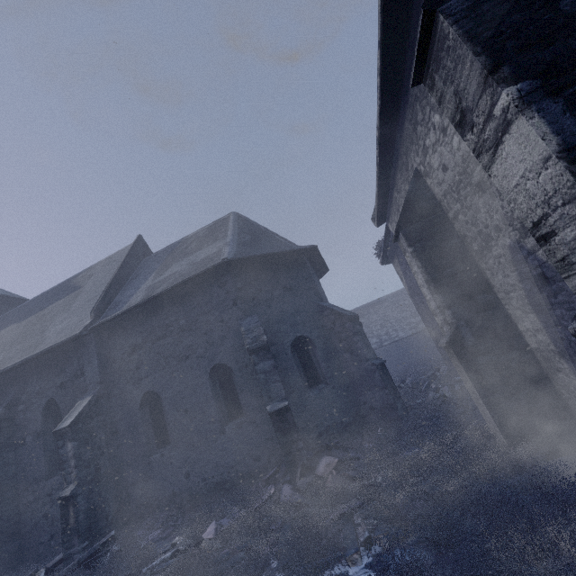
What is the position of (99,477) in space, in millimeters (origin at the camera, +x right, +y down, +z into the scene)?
(-6030, 6059, 9211)

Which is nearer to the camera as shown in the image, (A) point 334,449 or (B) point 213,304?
(A) point 334,449

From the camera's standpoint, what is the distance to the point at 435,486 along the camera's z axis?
4973mm

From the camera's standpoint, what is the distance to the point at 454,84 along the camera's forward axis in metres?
2.34

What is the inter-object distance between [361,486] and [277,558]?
6.28 feet

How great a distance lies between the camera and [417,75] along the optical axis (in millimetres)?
2670

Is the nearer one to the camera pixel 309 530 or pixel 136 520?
pixel 309 530

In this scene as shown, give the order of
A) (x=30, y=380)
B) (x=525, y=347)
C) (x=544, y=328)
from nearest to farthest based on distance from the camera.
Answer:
(x=544, y=328) < (x=525, y=347) < (x=30, y=380)

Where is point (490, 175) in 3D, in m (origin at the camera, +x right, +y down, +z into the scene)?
(1.69, -0.94, 2.41)

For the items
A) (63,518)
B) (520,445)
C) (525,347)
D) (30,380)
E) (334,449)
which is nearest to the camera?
(520,445)

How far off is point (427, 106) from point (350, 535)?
23.2 feet

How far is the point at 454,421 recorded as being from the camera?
6.98 m

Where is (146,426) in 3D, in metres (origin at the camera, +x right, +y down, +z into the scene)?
(-5.07, 4.94, 10.30)

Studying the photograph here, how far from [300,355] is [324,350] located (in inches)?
38.0

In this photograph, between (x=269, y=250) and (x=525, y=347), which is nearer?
(x=525, y=347)

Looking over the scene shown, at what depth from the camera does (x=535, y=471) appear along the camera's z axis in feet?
13.2

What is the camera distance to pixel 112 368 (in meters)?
11.0

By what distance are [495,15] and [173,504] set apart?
12.6 meters

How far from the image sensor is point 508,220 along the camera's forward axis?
4188mm

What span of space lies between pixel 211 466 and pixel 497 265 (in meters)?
9.54

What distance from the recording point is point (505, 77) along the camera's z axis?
193cm

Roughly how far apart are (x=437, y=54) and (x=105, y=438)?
12.8 metres

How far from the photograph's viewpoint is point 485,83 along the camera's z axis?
2027mm
